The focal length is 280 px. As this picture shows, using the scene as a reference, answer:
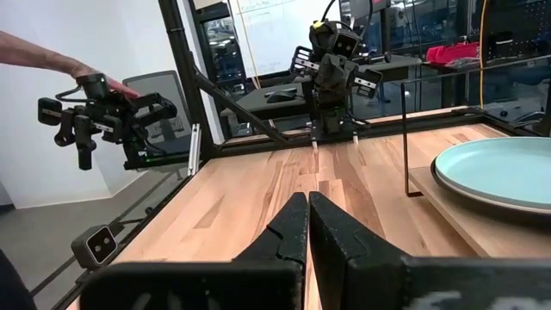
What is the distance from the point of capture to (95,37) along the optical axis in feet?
8.65

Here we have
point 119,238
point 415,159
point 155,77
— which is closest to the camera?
point 119,238

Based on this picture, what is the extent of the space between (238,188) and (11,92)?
3209 mm

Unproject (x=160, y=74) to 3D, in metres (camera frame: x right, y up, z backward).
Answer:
(-1.050, 0.706, -2.418)

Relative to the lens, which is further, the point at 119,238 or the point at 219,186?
the point at 219,186

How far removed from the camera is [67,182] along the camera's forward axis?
114.98 inches

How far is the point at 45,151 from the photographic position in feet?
9.22

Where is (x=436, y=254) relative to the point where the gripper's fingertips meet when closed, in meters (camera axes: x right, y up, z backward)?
(0.170, -0.097, -0.217)

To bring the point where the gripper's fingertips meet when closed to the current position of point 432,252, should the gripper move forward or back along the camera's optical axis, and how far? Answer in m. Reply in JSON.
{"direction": "forward", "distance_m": 0.221}

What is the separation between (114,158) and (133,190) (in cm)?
40.4

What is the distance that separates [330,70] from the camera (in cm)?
54.5

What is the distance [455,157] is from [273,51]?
10.290 feet

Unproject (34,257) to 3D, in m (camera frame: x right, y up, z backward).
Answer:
(-1.883, -0.769, -2.107)

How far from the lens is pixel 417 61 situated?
3.327 feet

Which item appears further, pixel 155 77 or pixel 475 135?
pixel 155 77

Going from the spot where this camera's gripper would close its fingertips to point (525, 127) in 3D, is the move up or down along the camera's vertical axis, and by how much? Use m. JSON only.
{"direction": "up", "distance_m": 0.077}

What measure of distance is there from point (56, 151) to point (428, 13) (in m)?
4.28

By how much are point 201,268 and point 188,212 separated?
532 millimetres

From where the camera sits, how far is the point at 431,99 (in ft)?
10.31

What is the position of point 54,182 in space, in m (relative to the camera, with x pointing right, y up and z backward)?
(-2.403, -0.278, -2.932)

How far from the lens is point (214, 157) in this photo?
823 mm

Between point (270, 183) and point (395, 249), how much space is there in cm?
52.6

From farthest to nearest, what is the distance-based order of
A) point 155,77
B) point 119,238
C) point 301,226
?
1. point 155,77
2. point 119,238
3. point 301,226

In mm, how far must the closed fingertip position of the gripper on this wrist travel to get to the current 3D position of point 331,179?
460

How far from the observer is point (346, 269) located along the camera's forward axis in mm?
60

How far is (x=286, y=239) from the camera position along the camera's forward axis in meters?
0.07

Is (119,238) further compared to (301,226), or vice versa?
(119,238)
